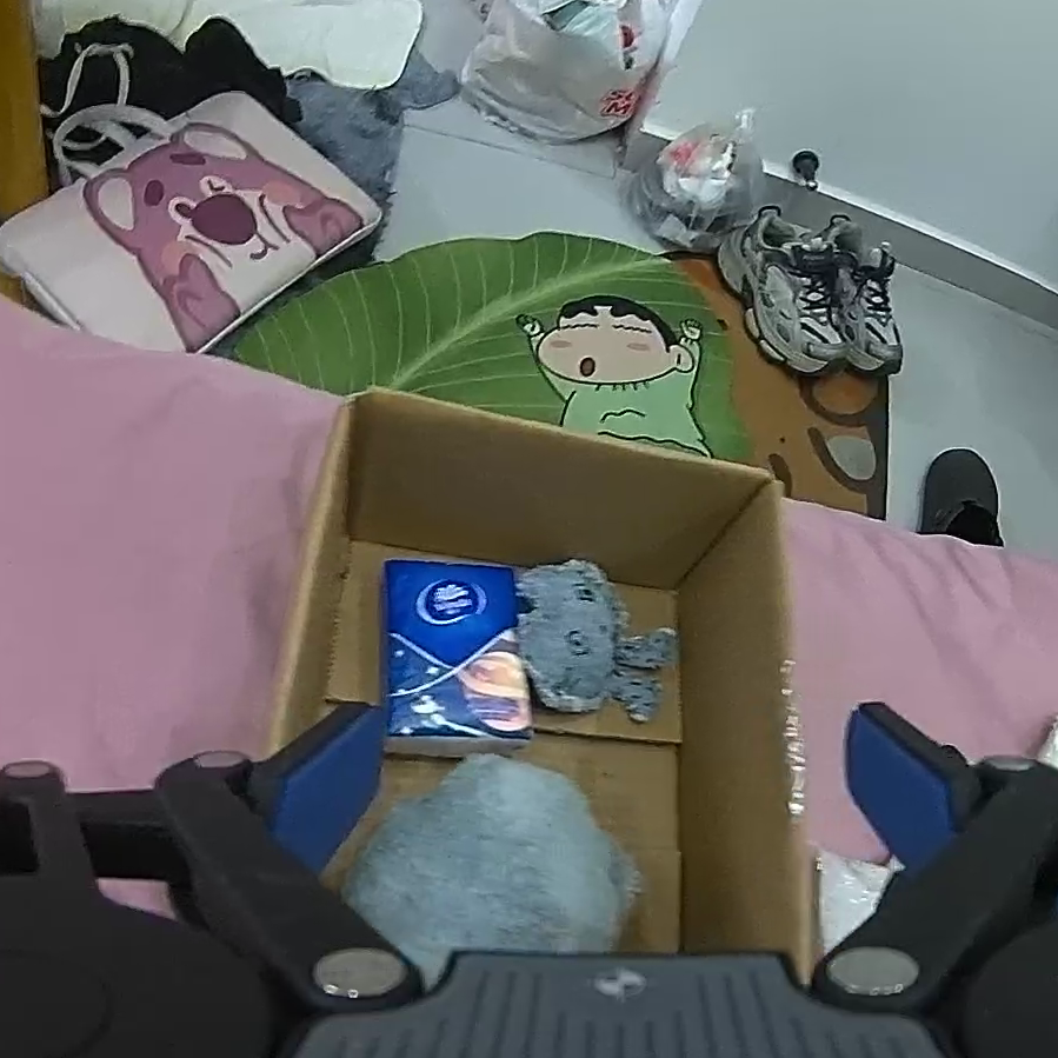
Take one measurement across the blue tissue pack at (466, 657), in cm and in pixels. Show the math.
Actual span ≈ 4.9 cm
Edge pixels: (384, 657), (519, 657)
Apparent span = 519 - 384 = 135 px
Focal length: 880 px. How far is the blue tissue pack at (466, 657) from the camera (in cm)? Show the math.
Distance from the camera = focal length × actual span / apparent span = 880 × 4.9 / 135 = 31.9 cm
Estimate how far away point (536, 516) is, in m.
0.326
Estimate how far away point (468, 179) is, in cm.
114.8
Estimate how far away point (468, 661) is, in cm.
30.5
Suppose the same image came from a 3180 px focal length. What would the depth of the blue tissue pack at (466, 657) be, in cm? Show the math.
Distance from the camera = focal length × actual span / apparent span = 3180 × 4.9 / 135 = 115.4 cm
